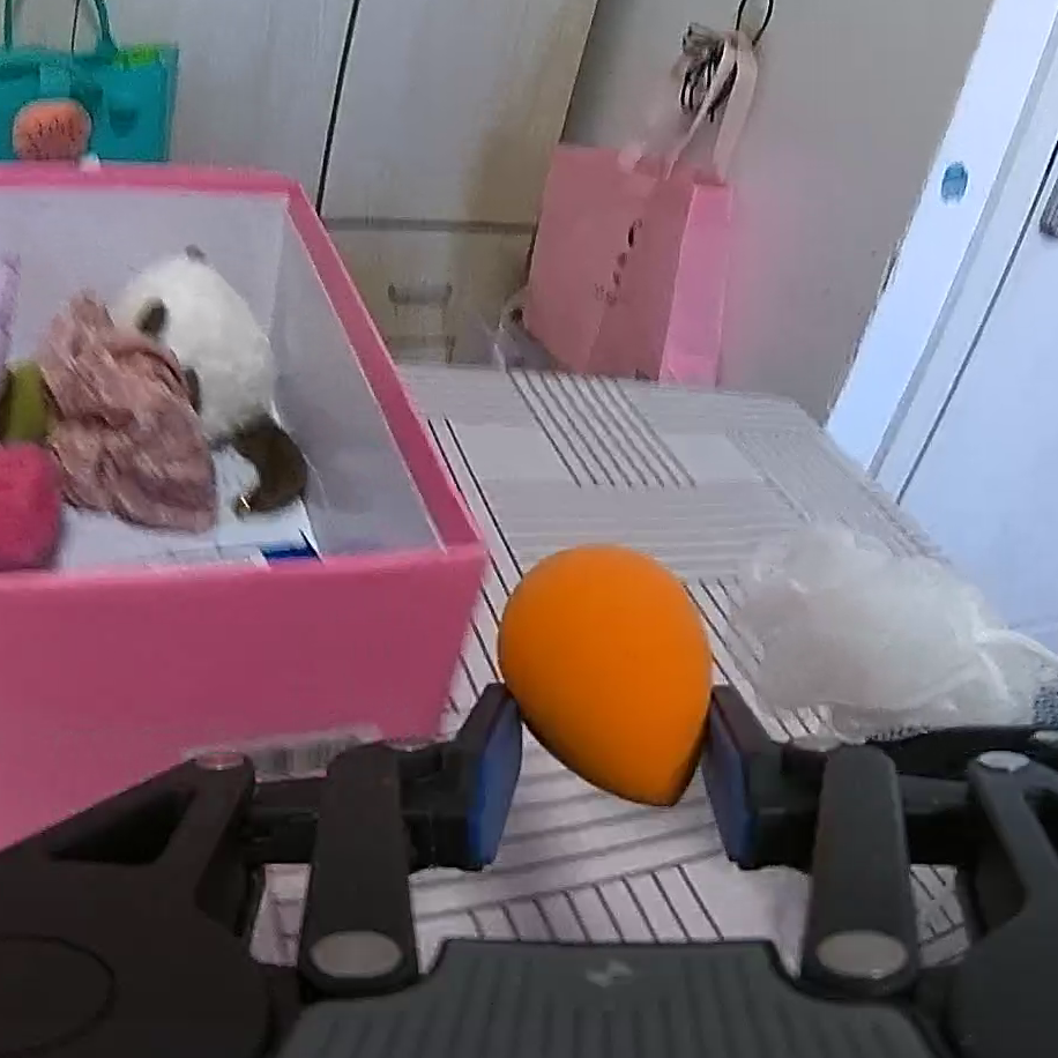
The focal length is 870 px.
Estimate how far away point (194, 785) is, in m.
0.09
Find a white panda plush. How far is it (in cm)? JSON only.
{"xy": [180, 299], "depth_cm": 32.7}
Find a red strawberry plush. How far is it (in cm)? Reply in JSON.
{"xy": [14, 503], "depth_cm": 24.2}
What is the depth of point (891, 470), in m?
0.89
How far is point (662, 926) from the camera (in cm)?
24.0
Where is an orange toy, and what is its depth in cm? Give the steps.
Pixel: (604, 648)
Opposite edges: (584, 777), (625, 549)
Apparent size = sqrt((625 - 584)**2 + (777 - 549)**2) = 232 px
True size ~ 4.1 cm
Distance = focal length * true size / apparent size = 870 * 4.1 / 232 = 15.4 cm
